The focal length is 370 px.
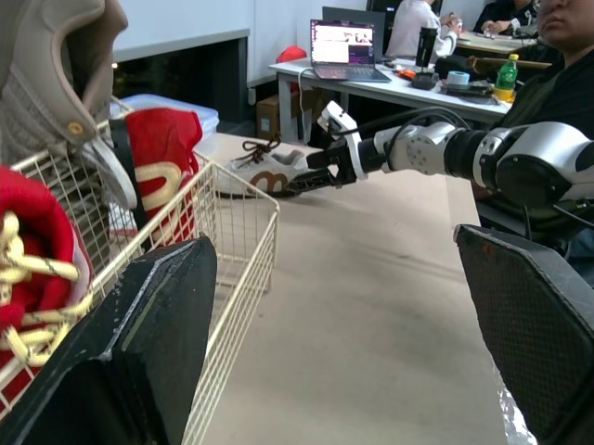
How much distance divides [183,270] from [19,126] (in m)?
0.23

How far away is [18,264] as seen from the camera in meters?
0.14

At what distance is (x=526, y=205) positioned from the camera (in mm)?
341

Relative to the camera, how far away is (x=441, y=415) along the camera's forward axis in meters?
0.29

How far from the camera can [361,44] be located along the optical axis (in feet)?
5.00

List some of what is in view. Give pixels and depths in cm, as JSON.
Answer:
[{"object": "person", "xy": [557, 74], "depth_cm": 87.5}]

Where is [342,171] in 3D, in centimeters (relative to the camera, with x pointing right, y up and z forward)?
(6.1, 6.6, 51.0)

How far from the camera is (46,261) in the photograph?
0.502 feet

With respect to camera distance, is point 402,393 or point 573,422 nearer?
point 573,422

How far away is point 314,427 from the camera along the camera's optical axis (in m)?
0.28

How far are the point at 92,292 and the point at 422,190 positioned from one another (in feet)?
1.78

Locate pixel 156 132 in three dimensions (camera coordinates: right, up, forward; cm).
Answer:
(-10.8, 6.5, 27.2)

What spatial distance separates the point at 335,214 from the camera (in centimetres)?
53.9

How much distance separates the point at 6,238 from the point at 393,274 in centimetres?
37.9

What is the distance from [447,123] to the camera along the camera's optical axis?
437 millimetres

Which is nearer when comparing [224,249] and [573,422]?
[573,422]

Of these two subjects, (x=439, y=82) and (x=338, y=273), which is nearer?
(x=338, y=273)

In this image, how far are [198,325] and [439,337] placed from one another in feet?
1.10
